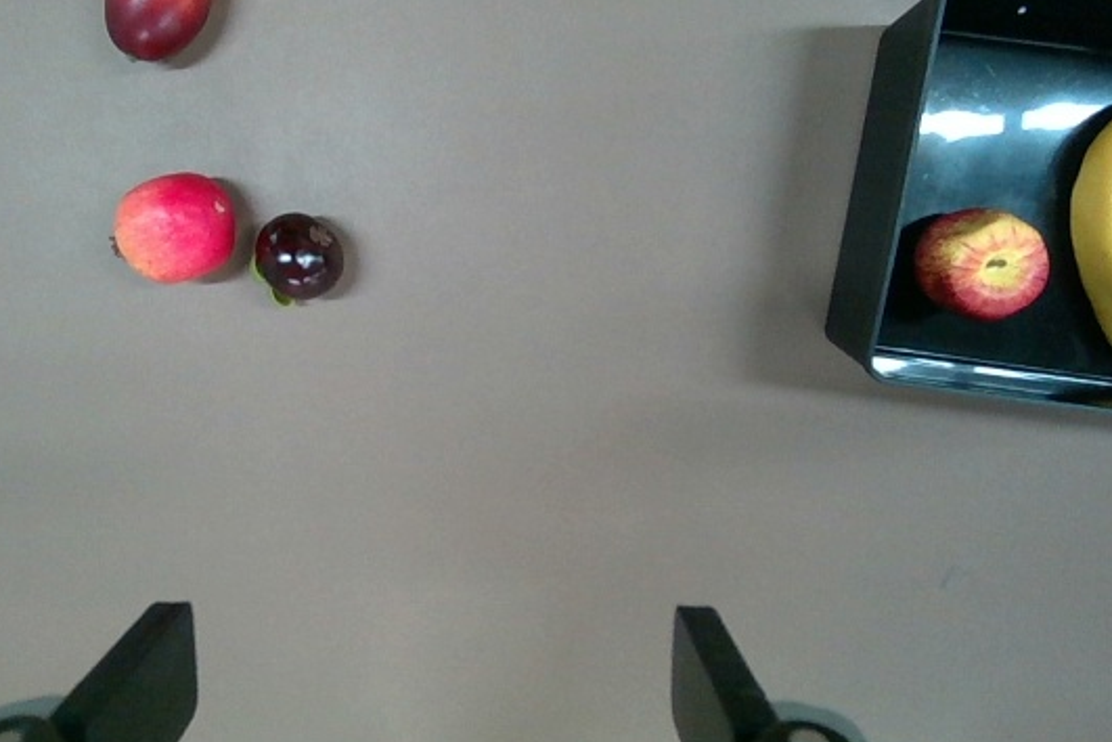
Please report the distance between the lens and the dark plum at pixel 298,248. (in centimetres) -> Roughly 54.9 centimetres from the viewpoint.
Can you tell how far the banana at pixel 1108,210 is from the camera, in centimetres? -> Depth: 51.8 centimetres.
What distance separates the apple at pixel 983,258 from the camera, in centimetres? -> 50.3 centimetres.
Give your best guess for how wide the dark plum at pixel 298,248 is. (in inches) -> That'd be about 2.3 inches.
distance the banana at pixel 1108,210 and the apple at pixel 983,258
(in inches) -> Straight line: 3.8 inches.
